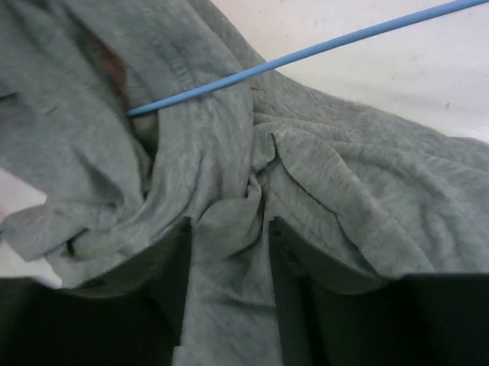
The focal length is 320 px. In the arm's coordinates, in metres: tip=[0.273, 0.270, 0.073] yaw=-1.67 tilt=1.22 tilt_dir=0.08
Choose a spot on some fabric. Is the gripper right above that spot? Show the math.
Fabric: pixel (385, 192)
Where the gripper would land: (252, 232)
Offset right in the image ≈ 0.068 m
Offset up in the image ≈ 0.014 m
Image right, in the arm's axes = (cos(yaw), sin(yaw)) = (cos(-1.67), sin(-1.67)) = (-0.099, -0.995)
Image up, in the arm's axes = (-sin(yaw), cos(yaw)) = (0.995, -0.099)
Move = offset right × image right + offset up × image up = 0.068 × (-0.099, -0.995) + 0.014 × (0.995, -0.099) = (0.007, -0.069) m
Target = tip + move = (0.273, 0.270) + (0.007, -0.069) = (0.280, 0.201) m
Distance to move = √(0.007² + (-0.069)²) = 0.069 m
Lined up (within 0.02 m)? 0.069 ≥ 0.02, so no
